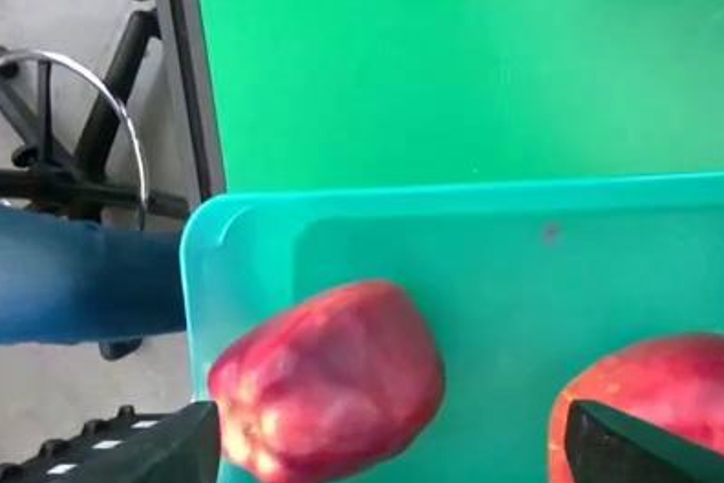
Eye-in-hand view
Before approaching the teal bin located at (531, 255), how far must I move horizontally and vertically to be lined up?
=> Right by 55 mm, up by 4 mm.
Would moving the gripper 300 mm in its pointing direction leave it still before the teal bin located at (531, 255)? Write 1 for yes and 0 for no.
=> 0
